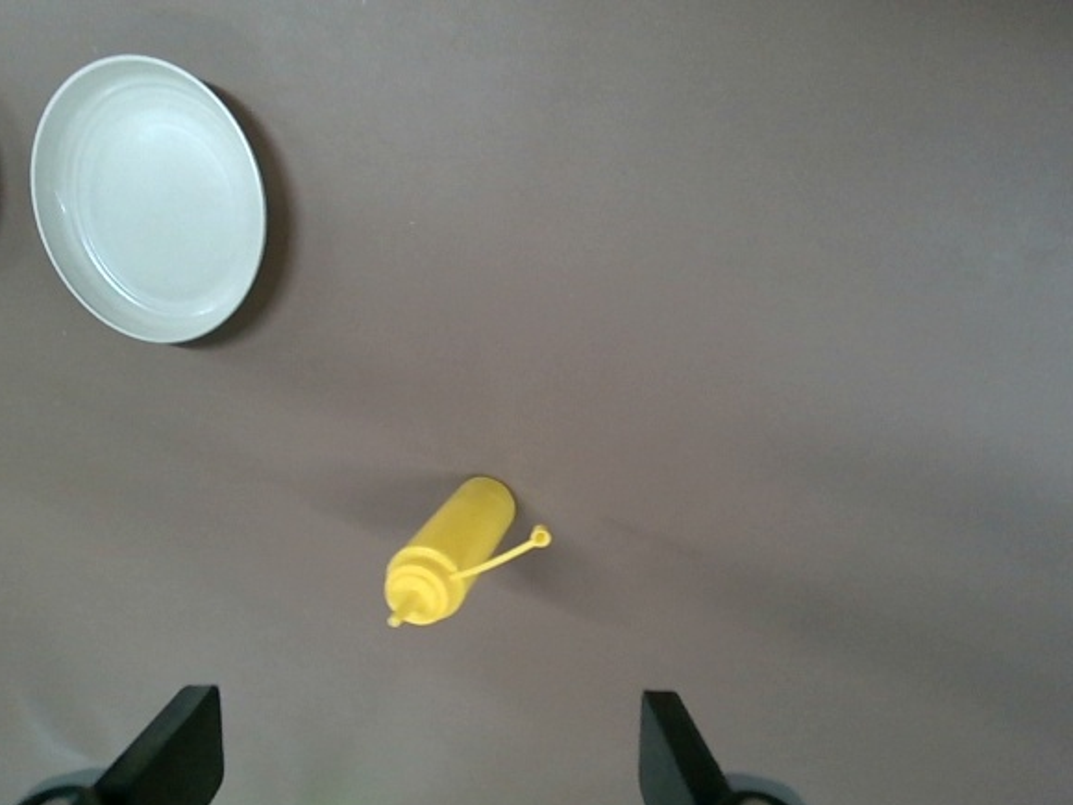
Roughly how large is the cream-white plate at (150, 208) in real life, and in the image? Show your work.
True size: about 19.7 cm
Edges: (83, 69), (212, 328)
Size in pixels = sqrt((212 - 83)^2 + (328 - 69)^2) = 289 px
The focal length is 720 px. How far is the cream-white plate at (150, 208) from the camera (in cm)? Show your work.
Depth = focal length * true size / size in pixels = 720 * 19.7 / 289 = 49.1 cm
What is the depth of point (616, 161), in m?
0.452
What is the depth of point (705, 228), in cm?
45.0
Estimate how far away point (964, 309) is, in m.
0.426
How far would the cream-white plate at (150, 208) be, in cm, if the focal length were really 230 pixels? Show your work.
Depth = focal length * true size / size in pixels = 230 * 19.7 / 289 = 15.7 cm
